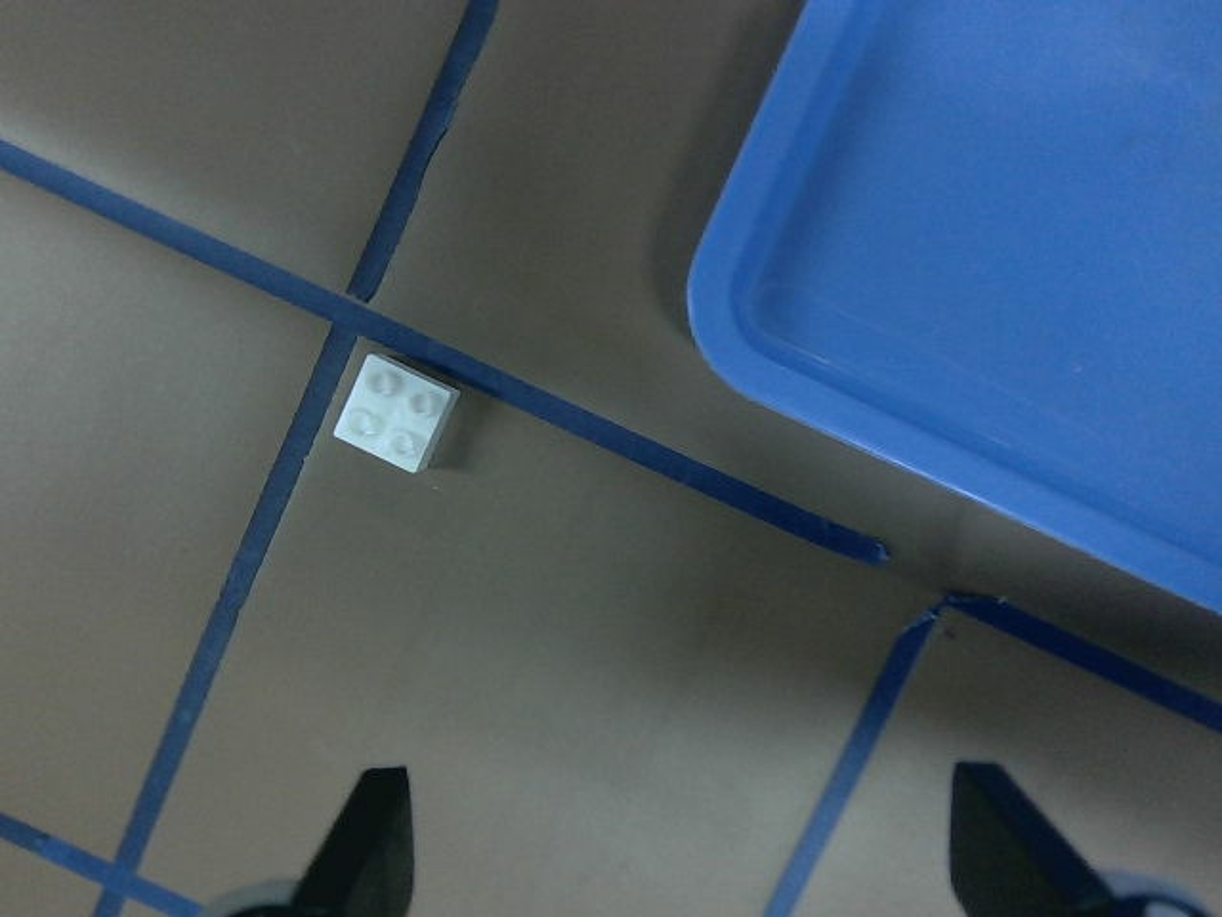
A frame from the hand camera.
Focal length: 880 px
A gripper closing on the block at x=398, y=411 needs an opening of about 1.4 inches.
